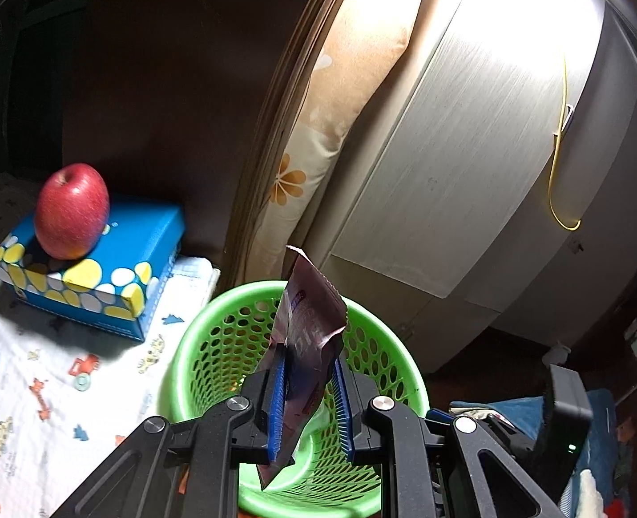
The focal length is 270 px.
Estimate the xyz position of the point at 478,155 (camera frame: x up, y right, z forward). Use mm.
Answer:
(219, 331, 469)

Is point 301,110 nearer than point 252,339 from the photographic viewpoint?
No

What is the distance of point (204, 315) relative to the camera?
243 millimetres

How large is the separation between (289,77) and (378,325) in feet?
1.01

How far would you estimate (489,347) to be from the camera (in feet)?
4.65

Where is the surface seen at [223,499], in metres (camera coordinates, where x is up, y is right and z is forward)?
(-0.047, -0.019, 0.036)

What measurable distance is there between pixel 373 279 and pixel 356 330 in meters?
0.36

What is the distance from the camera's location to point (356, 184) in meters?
0.58

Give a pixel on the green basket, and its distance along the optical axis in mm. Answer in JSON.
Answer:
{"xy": [200, 337], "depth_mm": 231}

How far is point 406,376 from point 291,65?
0.37 metres

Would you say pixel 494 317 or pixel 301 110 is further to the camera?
pixel 494 317

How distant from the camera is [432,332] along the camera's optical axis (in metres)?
0.86

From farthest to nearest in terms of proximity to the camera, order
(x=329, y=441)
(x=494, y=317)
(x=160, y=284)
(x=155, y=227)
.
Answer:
(x=494, y=317) → (x=329, y=441) → (x=160, y=284) → (x=155, y=227)

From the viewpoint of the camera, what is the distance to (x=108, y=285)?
18.5 cm

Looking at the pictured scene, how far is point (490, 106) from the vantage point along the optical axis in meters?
0.40

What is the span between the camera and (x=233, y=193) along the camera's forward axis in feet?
1.01

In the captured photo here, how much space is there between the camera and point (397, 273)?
26.29 inches

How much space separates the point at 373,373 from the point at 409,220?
358 mm

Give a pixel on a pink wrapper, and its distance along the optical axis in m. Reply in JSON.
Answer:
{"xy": [307, 328], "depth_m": 0.104}
